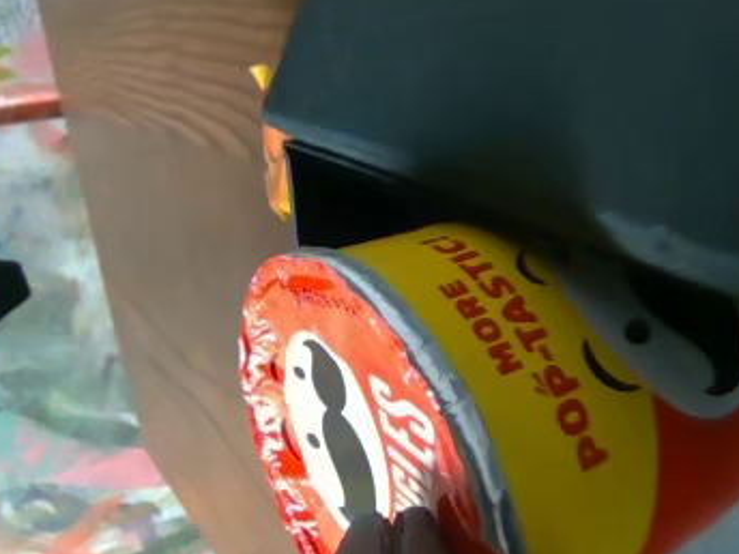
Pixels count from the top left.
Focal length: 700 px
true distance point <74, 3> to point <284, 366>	58.4 cm
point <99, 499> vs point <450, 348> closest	Point <450, 348>
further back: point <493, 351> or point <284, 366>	Point <284, 366>
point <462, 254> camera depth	9.7 cm
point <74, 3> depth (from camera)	59.4 cm
